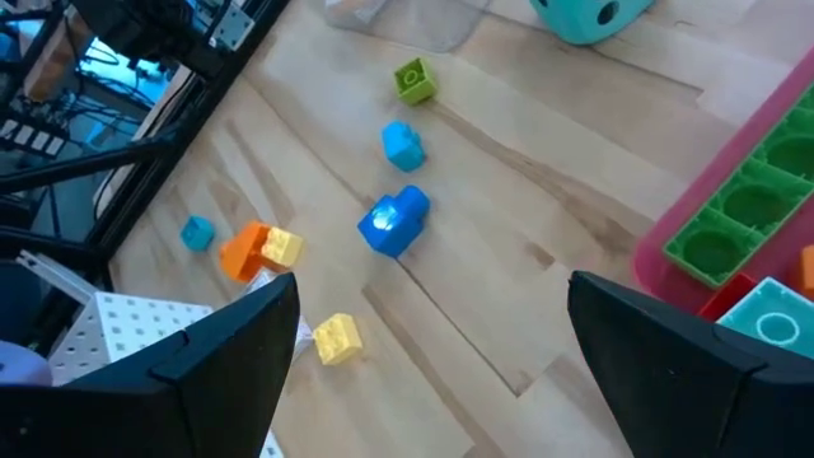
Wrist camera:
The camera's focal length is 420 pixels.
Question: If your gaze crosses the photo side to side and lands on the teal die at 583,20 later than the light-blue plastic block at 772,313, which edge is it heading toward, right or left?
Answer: left

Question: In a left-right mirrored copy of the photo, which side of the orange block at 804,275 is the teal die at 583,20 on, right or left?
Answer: right

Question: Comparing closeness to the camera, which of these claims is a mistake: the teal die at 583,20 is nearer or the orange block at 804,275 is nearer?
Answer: the teal die is nearer

